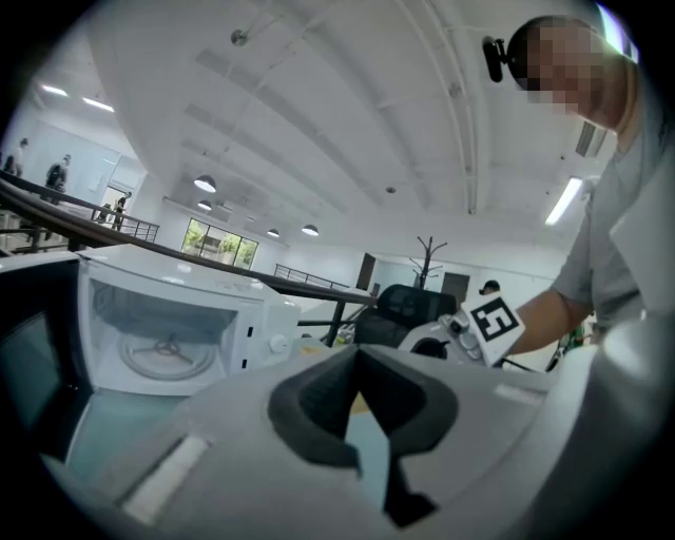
**Which is farther away in this picture, the point at (340, 217) or the point at (310, 387)? Tell me briefly.**
Probably the point at (340, 217).

**What's the as-the-crow-flies distance from the point at (284, 242) to the point at (377, 120)? No need to be exact. Answer in a sentence.**
It's about 6.0 m.

**Report the depth value at the point at (435, 230). No need to be exact. Tell me briefly.**
4.1 m or so.

**For the log: distance between the point at (377, 273) and the point at (310, 387)? No need to be exact. Tell me briefly.**
6.2 m

**If I drew a straight line from the point at (435, 230) to the point at (340, 217), how long would it be? No need to be exact. Answer in a sentence.**
My estimate is 3.5 m.

**Depth to the point at (377, 120), please. No need to be exact. Tell me briefly.**
Roughly 2.1 m from the viewpoint.

